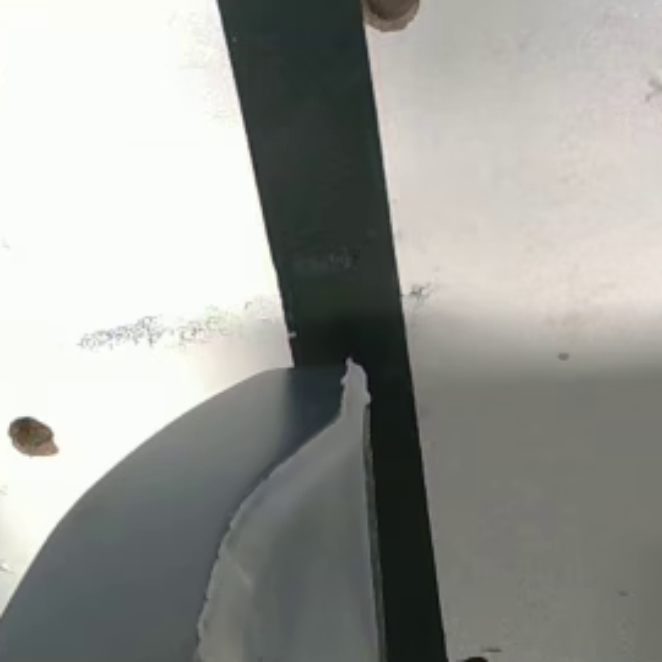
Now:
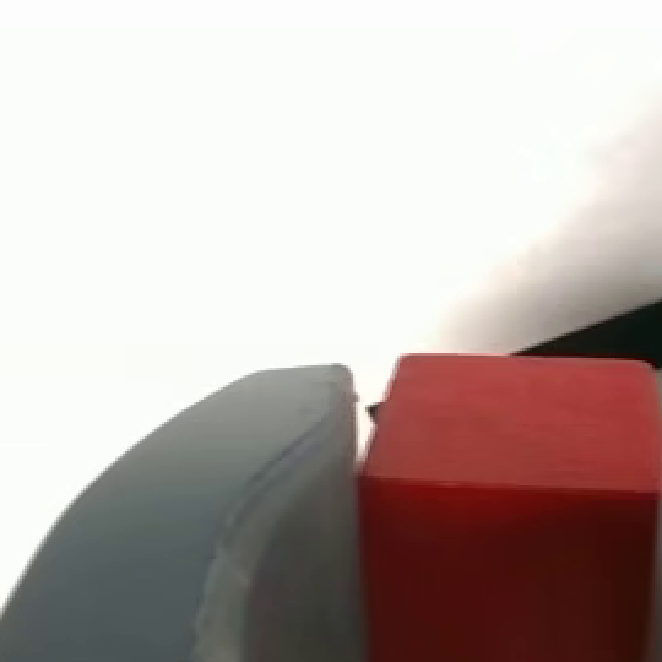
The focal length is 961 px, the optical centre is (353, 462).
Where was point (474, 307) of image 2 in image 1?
out of view
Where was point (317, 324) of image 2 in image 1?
out of view
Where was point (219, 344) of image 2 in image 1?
out of view
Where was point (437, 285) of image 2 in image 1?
out of view
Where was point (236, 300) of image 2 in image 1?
out of view
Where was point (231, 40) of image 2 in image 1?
out of view
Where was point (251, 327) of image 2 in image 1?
out of view
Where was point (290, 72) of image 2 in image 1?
out of view
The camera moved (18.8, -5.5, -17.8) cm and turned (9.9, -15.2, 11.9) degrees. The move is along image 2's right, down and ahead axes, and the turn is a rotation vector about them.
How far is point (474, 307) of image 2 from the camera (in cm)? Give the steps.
Same point in image 1: out of view, so can't triangulate
Estimated depth ≈ 24.8 cm
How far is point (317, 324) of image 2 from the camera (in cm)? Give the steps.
Same point in image 1: out of view, so can't triangulate
Estimated depth ≈ 25.9 cm
